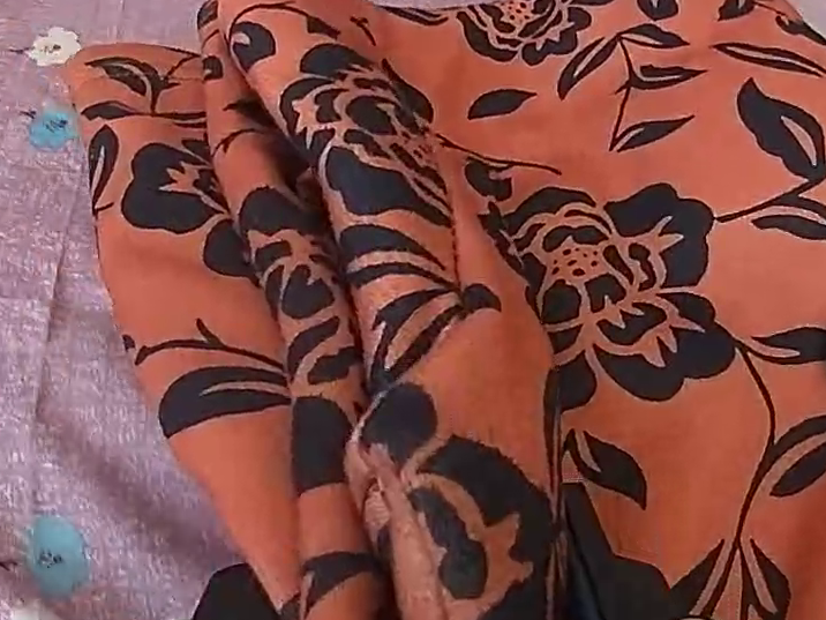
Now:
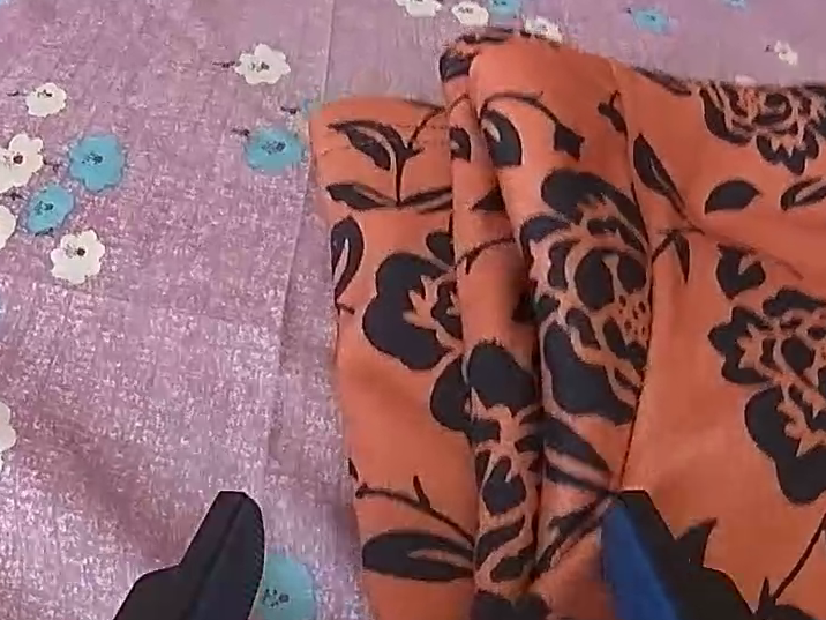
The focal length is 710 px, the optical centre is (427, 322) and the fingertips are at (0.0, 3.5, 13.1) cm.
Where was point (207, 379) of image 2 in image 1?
out of view
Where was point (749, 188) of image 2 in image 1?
[519, 94]
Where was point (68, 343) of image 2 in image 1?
out of view
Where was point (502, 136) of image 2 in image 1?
[252, 39]
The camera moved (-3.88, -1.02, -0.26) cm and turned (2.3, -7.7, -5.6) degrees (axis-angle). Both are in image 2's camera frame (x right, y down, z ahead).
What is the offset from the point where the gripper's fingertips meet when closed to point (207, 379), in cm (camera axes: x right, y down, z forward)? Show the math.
In image 1: out of view, so can't triangulate
Depth by eye: about 18.3 cm
Right of the camera: about -5.9 cm
Down from the camera: about 1.5 cm
Offset = (right, down, depth) - fingertips = (-5.9, 1.5, 18.3) - (0.0, 3.5, 13.1) = (-5.9, -2.0, 5.2) cm
Between the fingers? no
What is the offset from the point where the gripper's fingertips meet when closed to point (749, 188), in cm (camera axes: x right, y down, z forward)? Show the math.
In image 1: (519, 94)
Lens distortion: too large to triangulate
Depth by eye: about 20.7 cm
Right of the camera: about 10.3 cm
Down from the camera: about -4.3 cm
Offset = (right, down, depth) - fingertips = (10.3, -4.3, 20.7) - (0.0, 3.5, 13.1) = (10.3, -7.8, 7.6) cm
Between the fingers? no
